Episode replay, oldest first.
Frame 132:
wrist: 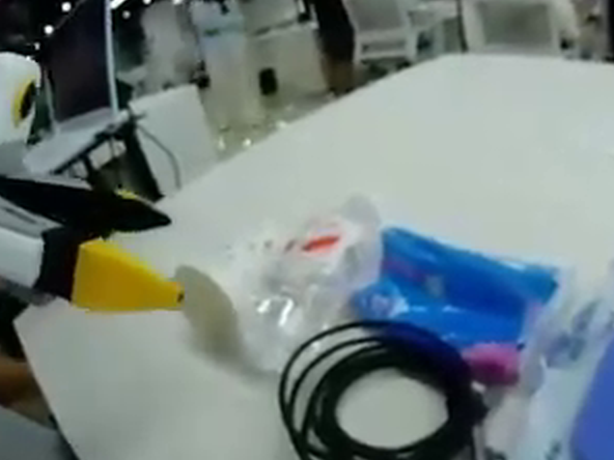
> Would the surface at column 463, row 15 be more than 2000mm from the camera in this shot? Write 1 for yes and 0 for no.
1
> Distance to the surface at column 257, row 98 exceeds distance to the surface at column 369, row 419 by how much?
Approx. 4778mm
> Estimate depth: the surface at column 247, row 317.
Approx. 289mm
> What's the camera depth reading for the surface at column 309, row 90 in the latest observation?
Approx. 4550mm
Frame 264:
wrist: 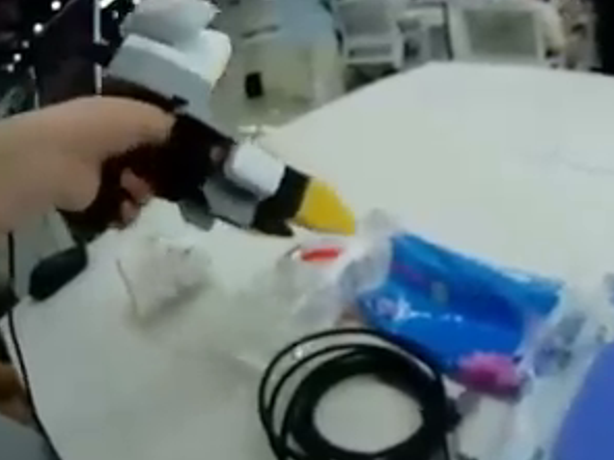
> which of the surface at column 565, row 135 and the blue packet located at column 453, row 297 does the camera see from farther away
The surface at column 565, row 135
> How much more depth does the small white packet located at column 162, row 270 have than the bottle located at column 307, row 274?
Approx. 107mm
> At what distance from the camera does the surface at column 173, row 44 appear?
Approx. 235mm
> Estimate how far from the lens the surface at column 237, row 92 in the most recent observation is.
Approx. 5009mm
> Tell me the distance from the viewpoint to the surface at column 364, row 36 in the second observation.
Approx. 2825mm
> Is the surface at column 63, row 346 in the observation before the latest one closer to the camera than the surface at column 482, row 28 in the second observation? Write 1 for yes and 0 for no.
1
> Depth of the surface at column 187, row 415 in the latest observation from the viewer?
Approx. 276mm
